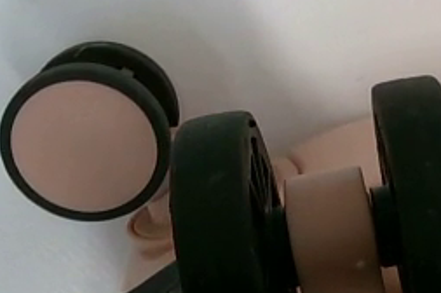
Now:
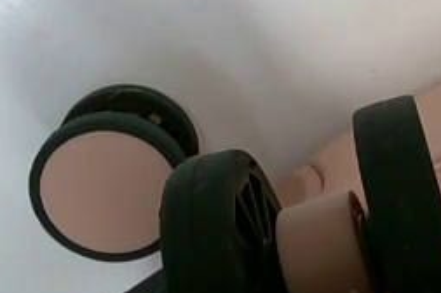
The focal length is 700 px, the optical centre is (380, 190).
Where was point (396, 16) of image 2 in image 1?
[395, 24]
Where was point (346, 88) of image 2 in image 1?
[330, 91]
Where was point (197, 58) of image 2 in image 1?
[192, 30]
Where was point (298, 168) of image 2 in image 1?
[275, 159]
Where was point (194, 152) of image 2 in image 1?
[174, 124]
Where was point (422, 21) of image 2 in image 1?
[420, 34]
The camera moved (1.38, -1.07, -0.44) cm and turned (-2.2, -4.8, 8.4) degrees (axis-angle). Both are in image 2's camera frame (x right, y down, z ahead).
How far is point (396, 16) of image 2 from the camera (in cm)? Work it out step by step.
Same point in image 1: (395, 24)
Lens distortion: small
With the camera's turn undone = (395, 24) rotated by (2.2, 4.8, -8.4) degrees = (427, -10)
Parallax in x = 427 − 396 = 31 px
Pixels from centre = 427 − 380 = 47 px
Depth = (focal length × move right − pixels from centre × move ahead) / parallax = (700 × 1.38 − 47 × (-0.44)) / 31 = (966 − (-20.68)) / 31 = 986.68 / 31 = 31.8 cm
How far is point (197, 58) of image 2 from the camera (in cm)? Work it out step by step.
Same point in image 1: (192, 30)
Lens distortion: small
With the camera's turn undone = (192, 30) rotated by (2.2, 4.8, -8.4) degrees = (229, 30)
Parallax in x = 229 − 197 = 32 px
Pixels from centre = 229 − 380 = -151 px
Depth = (focal length × move right − pixels from centre × move ahead) / parallax = (700 × 1.38 − (-151) × (-0.44)) / 32 = (966 − 66.44) / 32 = 899.56 / 32 = 28.1 cm
